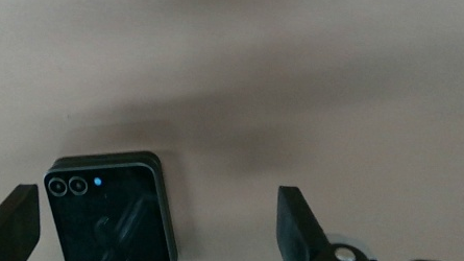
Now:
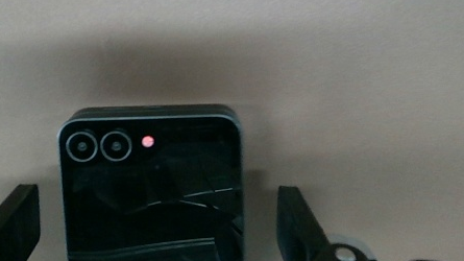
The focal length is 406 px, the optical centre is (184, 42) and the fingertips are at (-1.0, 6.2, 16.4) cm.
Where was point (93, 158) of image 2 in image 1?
[65, 193]
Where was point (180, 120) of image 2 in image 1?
[115, 168]
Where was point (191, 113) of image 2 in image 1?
[122, 162]
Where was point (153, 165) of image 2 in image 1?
[103, 195]
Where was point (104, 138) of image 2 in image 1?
[70, 181]
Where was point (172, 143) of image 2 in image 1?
[112, 182]
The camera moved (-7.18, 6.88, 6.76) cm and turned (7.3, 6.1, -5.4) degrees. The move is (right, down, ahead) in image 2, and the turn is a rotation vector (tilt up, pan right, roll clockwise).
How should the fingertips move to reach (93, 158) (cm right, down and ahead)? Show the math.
In image 1: (65, 193)
Lens distortion: small
Without the rotation = (65, 193) rotated by (-7.3, -6.1, 5.4) degrees = (-10, 247)
Disparity in x = -10 - 93 = -103 px
Pixels from centre = -10 - 184 = -194 px
Depth = (focal length * move right - pixels from centre * move ahead) / disparity = (406 * (-7.18) - (-194) * 6.76) / (-103) = (-2915.08 - (-1311.44)) / (-103) = -1603.64 / (-103) = 15.6 cm
Right of the camera = (x - centre x) * depth / focal length = (93 - 184) * 15.6 / 406 = -3.5 cm
Down from the camera = (y - centre y) * depth / focal length = (158 - 42) * 15.6 / 406 = 4.5 cm
Offset = (right, down, depth) - fingertips = (-3.5, 4.5, 15.6) - (-1.0, 6.2, 16.4) = (-2.5, -1.7, -0.8) cm
Between the fingers? no
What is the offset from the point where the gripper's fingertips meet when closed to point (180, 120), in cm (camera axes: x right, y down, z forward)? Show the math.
In image 1: (115, 168)
Lens distortion: small
Without the rotation = (115, 168) rotated by (-7.3, -6.1, 5.4) degrees = (50, 222)
Disparity in x = 50 - 180 = -130 px
Pixels from centre = 50 - 184 = -134 px
Depth = (focal length * move right - pixels from centre * move ahead) / disparity = (406 * (-7.18) - (-134) * 6.76) / (-130) = (-2915.08 - (-905.84)) / (-130) = -2009.24 / (-130) = 15.5 cm
Right of the camera = (x - centre x) * depth / focal length = (180 - 184) * 15.5 / 406 = -0.2 cm
Down from the camera = (y - centre y) * depth / focal length = (120 - 42) * 15.5 / 406 = 3.0 cm
Offset = (right, down, depth) - fingertips = (-0.2, 3.0, 15.5) - (-1.0, 6.2, 16.4) = (0.8, -3.2, -0.9) cm
Between the fingers? no
